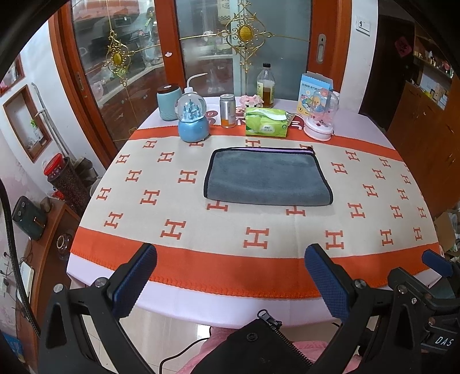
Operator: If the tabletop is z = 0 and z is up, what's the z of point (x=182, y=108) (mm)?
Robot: approximately 117 millimetres
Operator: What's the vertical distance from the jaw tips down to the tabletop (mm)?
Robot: approximately 203 millimetres
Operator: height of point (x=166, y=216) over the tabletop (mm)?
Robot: approximately 0 millimetres
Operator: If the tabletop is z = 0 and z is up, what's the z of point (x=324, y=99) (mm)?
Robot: approximately 145 millimetres
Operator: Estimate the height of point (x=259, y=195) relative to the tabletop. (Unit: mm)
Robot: approximately 21 millimetres
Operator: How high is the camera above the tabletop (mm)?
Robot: approximately 328 millimetres
